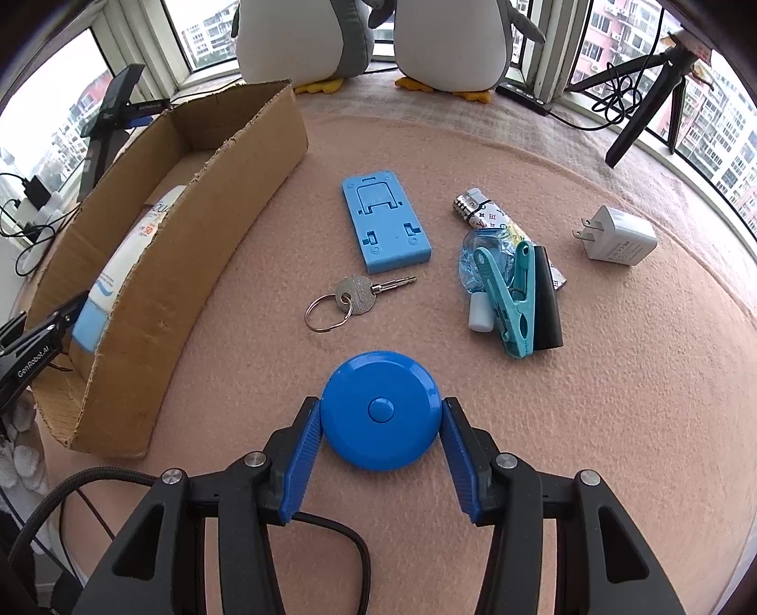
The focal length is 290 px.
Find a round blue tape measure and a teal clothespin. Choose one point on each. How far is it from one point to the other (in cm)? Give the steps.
Round blue tape measure: pixel (379, 402), depth ≈ 11.1 cm
Teal clothespin: pixel (514, 304), depth ≈ 12.1 cm
Gap across the image ≈ 7.2 cm
Depth gap = 12.1 - 11.1 = 1.0 cm
Distance = √(gap across the image² + depth gap²) = √(7.2² + 1.0²) = 7.3 cm
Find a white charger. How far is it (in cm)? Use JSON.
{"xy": [616, 235], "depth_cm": 12.4}
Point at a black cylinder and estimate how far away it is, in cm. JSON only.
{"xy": [548, 331], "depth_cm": 12.3}
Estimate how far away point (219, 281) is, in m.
0.16
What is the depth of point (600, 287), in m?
0.15
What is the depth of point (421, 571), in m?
0.10
